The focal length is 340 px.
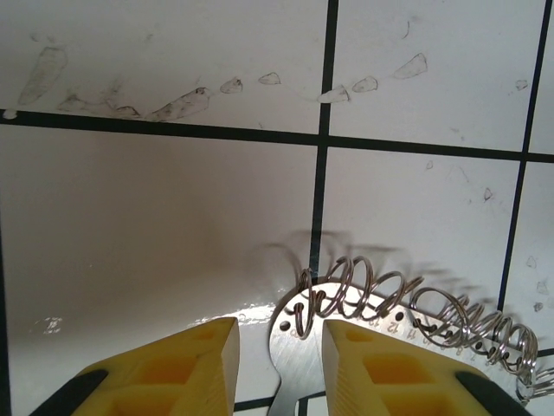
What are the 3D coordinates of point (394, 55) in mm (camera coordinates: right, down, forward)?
(44, -56, 125)

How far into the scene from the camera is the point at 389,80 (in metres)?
0.13

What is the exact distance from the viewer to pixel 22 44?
0.298 ft

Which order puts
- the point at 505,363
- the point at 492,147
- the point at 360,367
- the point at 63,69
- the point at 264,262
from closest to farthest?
the point at 360,367 → the point at 63,69 → the point at 264,262 → the point at 492,147 → the point at 505,363

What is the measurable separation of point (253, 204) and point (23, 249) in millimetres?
69

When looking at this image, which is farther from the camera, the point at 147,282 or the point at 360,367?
the point at 147,282

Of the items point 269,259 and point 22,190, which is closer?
point 22,190

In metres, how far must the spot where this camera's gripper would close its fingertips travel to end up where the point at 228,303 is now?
0.03

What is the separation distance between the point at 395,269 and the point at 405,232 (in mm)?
16

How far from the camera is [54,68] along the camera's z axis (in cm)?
9.4

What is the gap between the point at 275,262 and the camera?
123 millimetres

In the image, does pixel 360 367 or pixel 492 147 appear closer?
pixel 360 367

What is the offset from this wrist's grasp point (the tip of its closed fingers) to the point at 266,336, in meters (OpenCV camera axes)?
(-0.005, 0.013, 0.033)

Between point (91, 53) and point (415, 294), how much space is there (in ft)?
0.48

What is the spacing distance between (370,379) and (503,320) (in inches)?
5.51

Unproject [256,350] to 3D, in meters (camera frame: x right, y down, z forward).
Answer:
(-0.007, 0.052, 0.127)

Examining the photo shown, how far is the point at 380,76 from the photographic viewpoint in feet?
0.41

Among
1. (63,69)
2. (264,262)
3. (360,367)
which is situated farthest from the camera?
(264,262)

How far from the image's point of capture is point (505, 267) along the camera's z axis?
0.524 feet

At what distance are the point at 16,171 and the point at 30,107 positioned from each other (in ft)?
0.06

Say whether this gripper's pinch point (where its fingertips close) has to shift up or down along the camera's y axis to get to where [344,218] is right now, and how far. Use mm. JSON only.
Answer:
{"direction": "up", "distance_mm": 31}

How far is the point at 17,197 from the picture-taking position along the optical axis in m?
0.10

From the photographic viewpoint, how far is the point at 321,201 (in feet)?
0.41

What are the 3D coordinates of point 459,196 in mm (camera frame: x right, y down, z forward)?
(78, -6, 145)

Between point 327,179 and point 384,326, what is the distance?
6.7 centimetres

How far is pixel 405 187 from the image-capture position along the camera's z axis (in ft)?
0.44

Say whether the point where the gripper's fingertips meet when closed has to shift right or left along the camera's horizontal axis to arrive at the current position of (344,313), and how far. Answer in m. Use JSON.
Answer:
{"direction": "right", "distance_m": 0.026}
